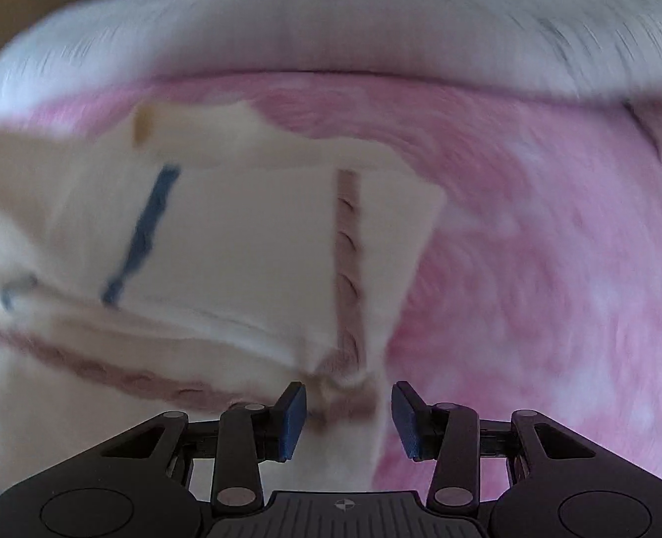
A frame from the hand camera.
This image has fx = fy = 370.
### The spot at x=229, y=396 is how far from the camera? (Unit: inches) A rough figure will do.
6

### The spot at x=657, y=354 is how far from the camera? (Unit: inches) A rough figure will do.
7

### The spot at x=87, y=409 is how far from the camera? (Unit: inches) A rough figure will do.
6

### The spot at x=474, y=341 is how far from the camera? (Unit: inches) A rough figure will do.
8

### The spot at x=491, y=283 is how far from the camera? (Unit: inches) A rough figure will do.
9

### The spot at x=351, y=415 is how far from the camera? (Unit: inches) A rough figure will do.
6

